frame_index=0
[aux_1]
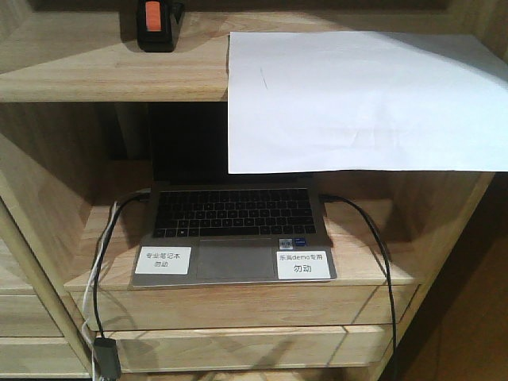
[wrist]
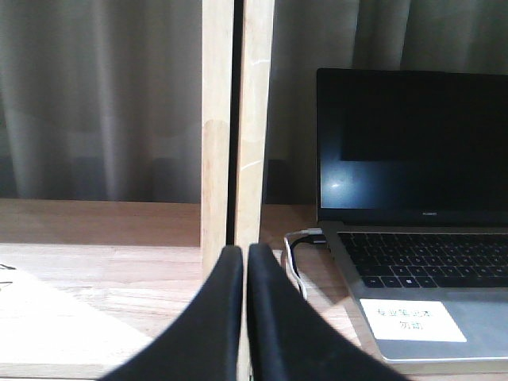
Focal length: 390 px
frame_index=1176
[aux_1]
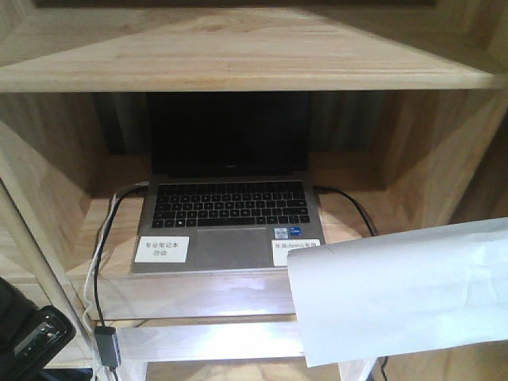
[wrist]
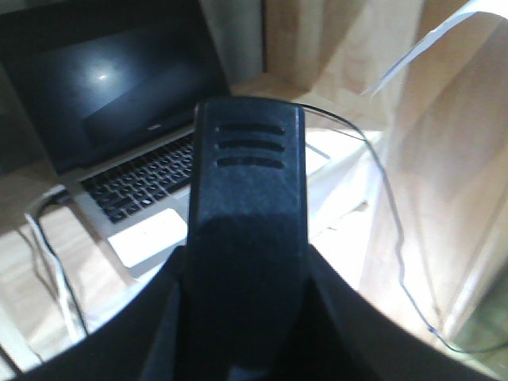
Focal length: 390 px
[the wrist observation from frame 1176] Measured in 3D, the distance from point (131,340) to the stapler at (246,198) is 39 millimeters.
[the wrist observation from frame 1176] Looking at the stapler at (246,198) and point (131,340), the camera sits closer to point (131,340).
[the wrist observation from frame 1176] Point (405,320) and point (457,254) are 303 millimeters apart.
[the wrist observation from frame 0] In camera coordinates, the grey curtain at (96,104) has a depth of 605 millimeters.
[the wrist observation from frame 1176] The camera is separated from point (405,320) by 1035 millimeters.
